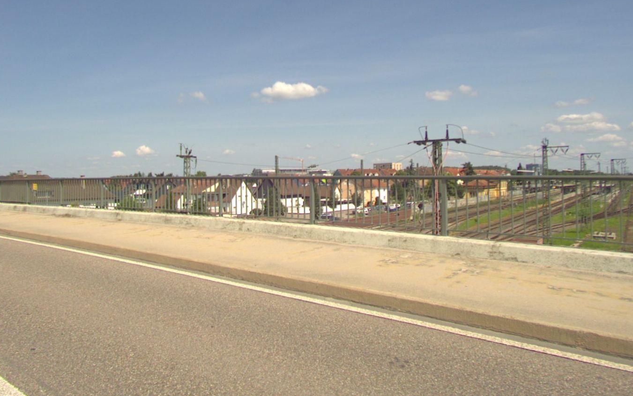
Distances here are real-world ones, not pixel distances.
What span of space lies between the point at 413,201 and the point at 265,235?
9.87 feet

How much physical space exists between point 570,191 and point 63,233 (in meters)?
9.36

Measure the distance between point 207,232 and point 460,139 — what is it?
1868cm

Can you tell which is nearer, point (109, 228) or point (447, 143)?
point (109, 228)

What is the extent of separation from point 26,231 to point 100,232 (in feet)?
6.79

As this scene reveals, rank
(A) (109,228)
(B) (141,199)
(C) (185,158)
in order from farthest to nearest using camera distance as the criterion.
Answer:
1. (C) (185,158)
2. (B) (141,199)
3. (A) (109,228)

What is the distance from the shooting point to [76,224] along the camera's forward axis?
1206cm

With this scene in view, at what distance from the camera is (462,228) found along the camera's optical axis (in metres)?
7.31

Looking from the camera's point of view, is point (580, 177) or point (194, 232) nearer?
point (580, 177)

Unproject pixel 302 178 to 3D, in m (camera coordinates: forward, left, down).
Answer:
(8.88, 0.27, -0.36)

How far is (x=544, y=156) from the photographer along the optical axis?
5775 centimetres

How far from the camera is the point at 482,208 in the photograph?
7.12m

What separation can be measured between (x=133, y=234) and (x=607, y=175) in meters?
8.10

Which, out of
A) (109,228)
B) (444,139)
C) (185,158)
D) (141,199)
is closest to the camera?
(109,228)

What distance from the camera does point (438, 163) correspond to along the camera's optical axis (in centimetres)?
2571

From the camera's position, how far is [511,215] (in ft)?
23.6

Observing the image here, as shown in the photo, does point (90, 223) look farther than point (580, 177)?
Yes

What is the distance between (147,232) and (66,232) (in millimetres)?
1867

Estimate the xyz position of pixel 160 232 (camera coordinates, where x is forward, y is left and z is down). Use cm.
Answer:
(990, 340, 73)

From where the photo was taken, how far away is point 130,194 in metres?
12.3

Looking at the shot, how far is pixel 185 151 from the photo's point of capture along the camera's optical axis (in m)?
37.2

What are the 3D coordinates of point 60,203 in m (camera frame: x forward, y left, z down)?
(14.43, 8.30, 0.19)

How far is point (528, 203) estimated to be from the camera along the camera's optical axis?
22.2ft
